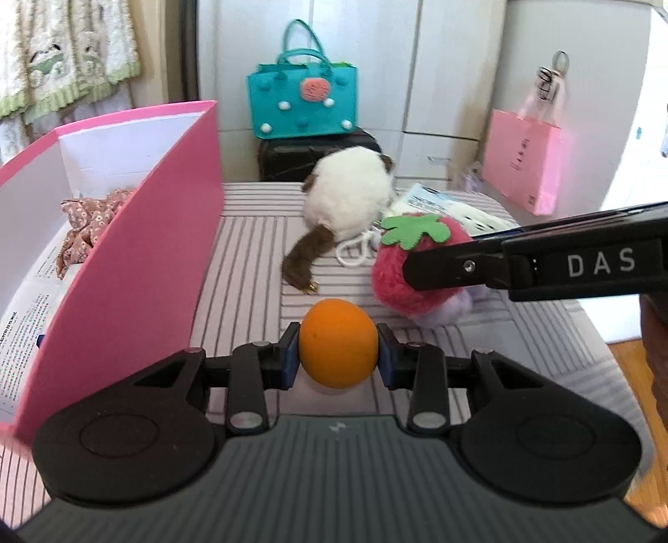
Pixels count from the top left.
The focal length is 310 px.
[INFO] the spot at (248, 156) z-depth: 101 cm
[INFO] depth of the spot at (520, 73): 80 cm
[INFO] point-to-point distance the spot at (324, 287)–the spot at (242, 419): 17 cm
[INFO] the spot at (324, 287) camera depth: 23 cm
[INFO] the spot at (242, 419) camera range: 6 cm
